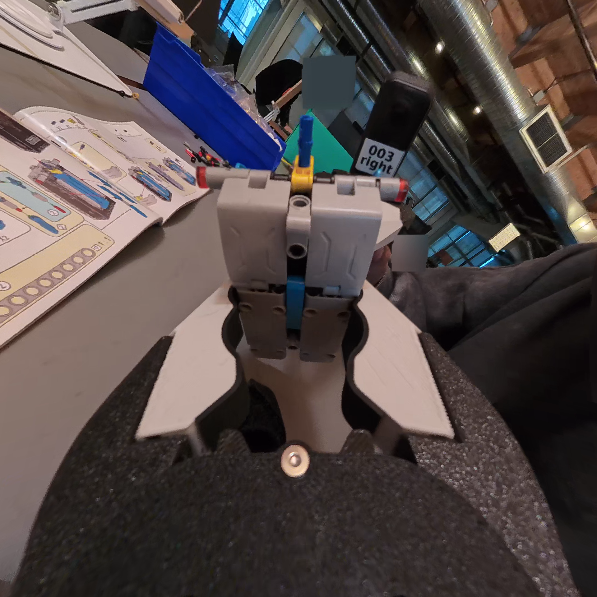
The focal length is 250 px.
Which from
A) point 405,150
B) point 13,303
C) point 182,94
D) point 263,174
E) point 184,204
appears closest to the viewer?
point 263,174

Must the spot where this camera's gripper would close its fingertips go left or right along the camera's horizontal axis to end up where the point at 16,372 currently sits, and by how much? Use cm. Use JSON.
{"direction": "left", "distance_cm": 12.4}

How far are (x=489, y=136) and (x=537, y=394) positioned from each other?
225.41 inches

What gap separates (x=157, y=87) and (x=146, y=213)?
0.46 metres

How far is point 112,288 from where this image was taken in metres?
0.17

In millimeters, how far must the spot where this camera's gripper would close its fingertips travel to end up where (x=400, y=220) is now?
90

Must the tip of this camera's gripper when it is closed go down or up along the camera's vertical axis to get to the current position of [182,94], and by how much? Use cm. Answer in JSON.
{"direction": "up", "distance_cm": 38.3}

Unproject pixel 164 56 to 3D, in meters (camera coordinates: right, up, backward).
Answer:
(-0.245, 0.441, -0.456)

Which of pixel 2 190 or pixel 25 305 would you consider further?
pixel 2 190

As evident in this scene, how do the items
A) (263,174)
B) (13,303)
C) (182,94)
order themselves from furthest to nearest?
1. (182,94)
2. (13,303)
3. (263,174)

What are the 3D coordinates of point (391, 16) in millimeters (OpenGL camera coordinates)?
(1458, 4409, -3909)

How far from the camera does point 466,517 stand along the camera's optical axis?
0.04m

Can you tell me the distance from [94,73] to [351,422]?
1.830 feet

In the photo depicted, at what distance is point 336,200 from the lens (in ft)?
0.28

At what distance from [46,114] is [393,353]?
32.9 cm

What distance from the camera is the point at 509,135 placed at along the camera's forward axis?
3197mm

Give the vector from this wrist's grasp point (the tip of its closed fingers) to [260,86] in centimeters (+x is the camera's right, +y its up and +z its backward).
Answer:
(-38.1, 211.9, -237.3)

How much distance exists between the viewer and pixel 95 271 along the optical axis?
0.16m

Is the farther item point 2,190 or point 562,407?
point 562,407

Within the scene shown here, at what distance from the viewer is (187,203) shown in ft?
0.94

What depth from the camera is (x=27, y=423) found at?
10.3 cm

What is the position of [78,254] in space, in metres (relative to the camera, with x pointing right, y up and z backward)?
(-0.138, 0.028, -0.157)

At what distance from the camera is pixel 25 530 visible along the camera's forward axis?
86 mm

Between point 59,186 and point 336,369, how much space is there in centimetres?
29.7

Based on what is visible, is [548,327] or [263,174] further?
[548,327]

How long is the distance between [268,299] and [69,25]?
0.67 m

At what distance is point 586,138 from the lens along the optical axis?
3.08 metres
